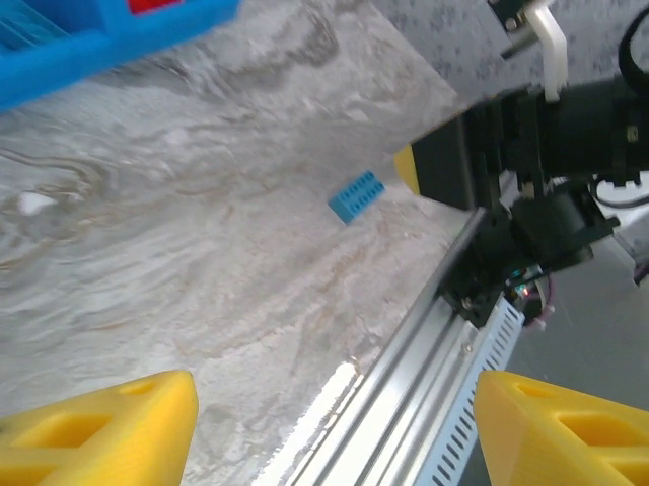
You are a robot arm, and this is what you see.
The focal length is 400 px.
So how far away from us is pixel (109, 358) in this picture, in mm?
281

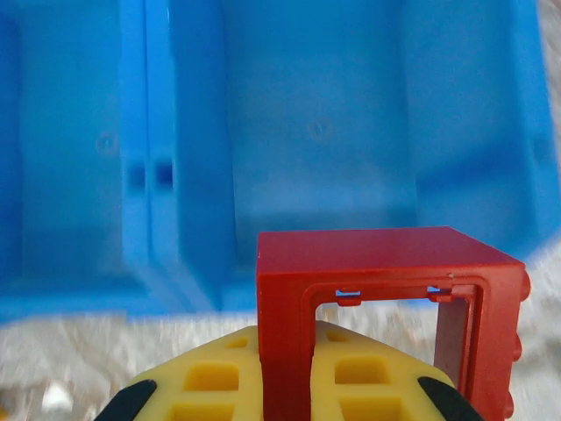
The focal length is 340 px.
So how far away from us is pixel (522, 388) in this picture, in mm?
224

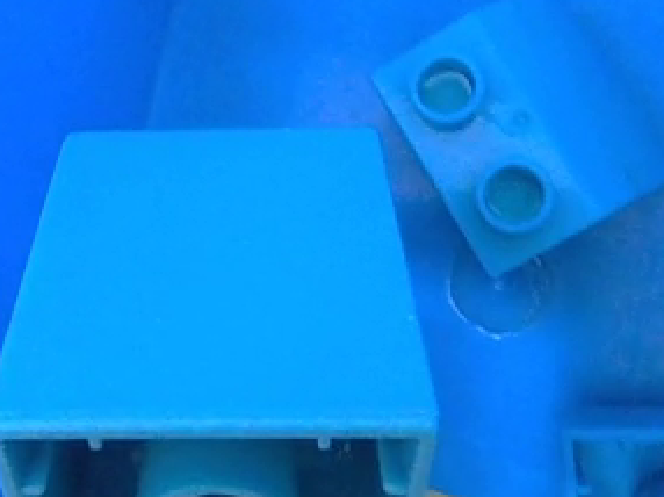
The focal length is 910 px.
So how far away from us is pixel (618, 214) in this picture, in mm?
145

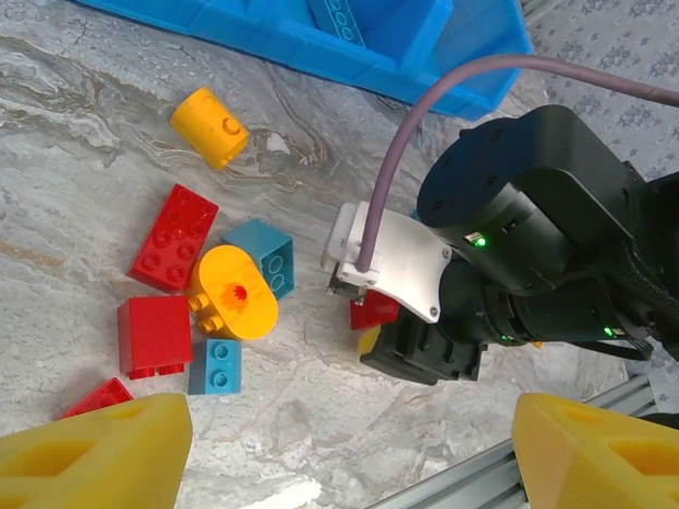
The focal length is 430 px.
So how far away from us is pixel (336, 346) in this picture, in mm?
341

